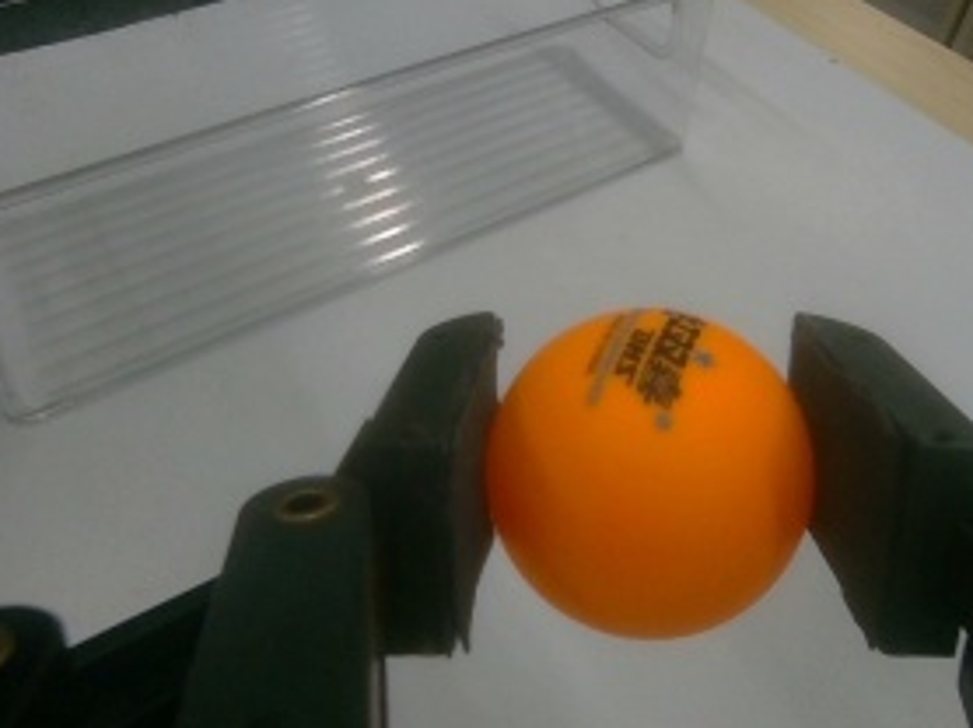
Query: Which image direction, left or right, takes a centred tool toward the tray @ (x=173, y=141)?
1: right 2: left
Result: 2
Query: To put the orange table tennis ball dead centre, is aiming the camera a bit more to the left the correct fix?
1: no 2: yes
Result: 1
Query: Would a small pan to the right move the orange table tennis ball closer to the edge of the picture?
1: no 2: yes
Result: 1
